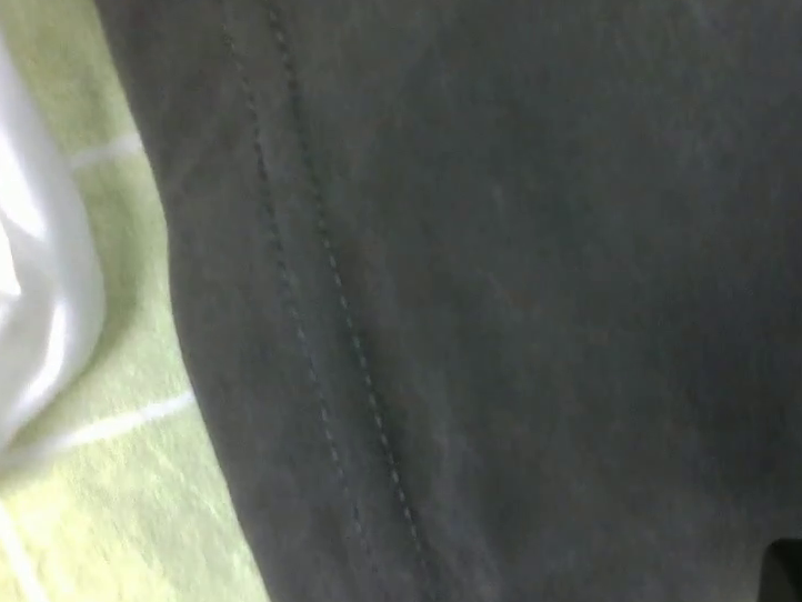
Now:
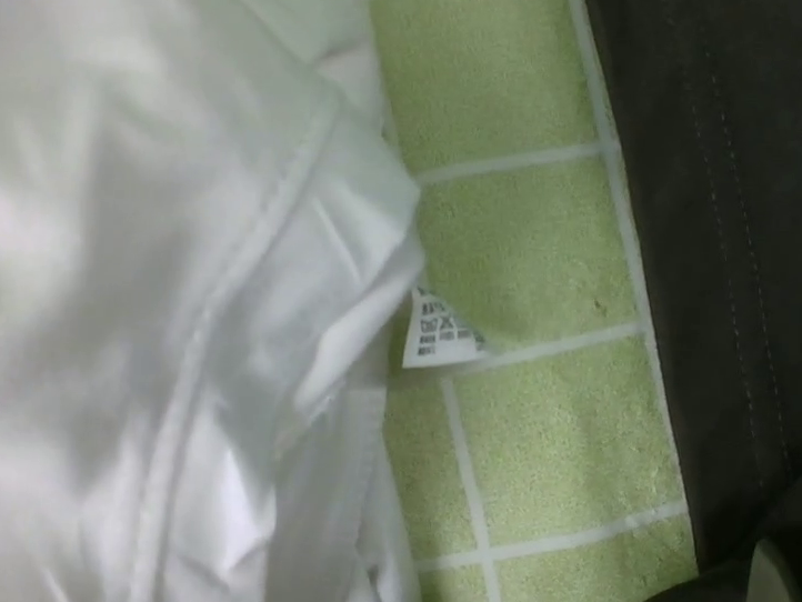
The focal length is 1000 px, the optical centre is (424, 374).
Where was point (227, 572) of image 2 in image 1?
out of view
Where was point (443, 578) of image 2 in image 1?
[120, 169]
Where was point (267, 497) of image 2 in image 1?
out of view
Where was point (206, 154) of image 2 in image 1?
out of view
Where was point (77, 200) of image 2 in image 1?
out of view
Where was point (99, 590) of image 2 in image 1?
out of view
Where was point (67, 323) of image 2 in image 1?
out of view
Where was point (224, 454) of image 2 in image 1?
out of view
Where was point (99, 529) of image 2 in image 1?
out of view
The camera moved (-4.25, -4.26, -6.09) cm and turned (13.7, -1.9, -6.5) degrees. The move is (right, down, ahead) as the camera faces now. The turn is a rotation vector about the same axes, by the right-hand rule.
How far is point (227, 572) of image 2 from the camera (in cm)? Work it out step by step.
In image 1: out of view, so can't triangulate
Depth ≈ 15.8 cm
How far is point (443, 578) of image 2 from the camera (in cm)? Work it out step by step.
In image 1: (120, 169)
Lens distortion: small
Without the rotation = (120, 169) rotated by (-13.7, 1.9, 6.5) degrees = (173, 381)
Shift in x = 173 − 443 = -270 px
Pixels from centre = 173 − 424 = -251 px
Depth = (focal length × move right − pixels from centre × move ahead) ÷ shift = (1000 × (-4.25) − (-251) × (-6.09)) ÷ (-270) = (-4250 − 1528.59) ÷ (-270) = -5778.59 ÷ (-270) = 21.4 cm
